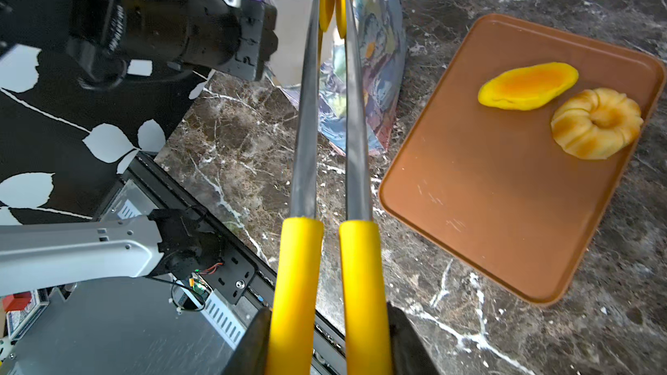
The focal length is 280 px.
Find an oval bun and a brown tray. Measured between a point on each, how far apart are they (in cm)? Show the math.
Oval bun: at (526, 86), depth ~ 40.2 cm
Brown tray: at (489, 199), depth ~ 41.1 cm
Difference across the image ~ 16.3 cm
Depth difference = 41.1 - 40.2 = 0.9 cm
Distance = sqrt(difference across the image**2 + depth difference**2) = sqrt(16.3**2 + 0.9**2) = 16.3 cm
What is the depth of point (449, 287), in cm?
39.7
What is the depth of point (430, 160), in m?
0.450
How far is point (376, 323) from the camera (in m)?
0.078
